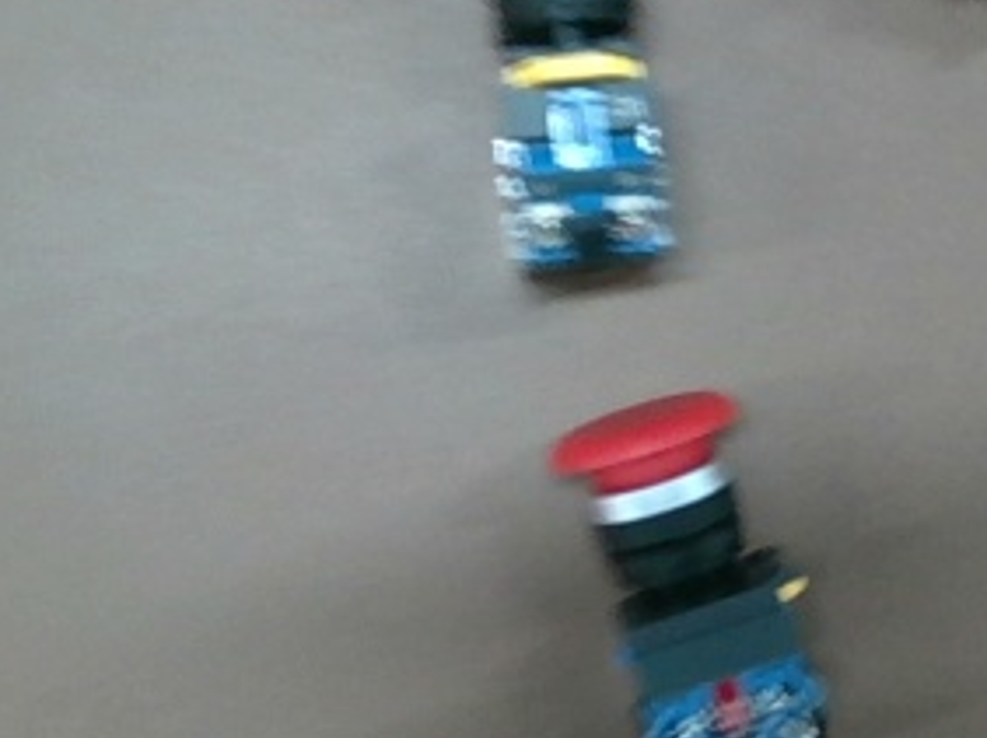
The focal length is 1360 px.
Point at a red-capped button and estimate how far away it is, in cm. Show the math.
Location: (652, 442)
Edge pixels: (558, 473), (737, 414)
Size in pixels = √((737 − 558)² + (473 − 414)²) = 188 px
True size ≈ 3.7 cm
Depth = focal length × true size / size in pixels = 1360 × 3.7 / 188 = 26.8 cm
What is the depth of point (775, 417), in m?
0.289
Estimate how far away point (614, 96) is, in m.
0.253
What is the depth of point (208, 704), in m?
0.281
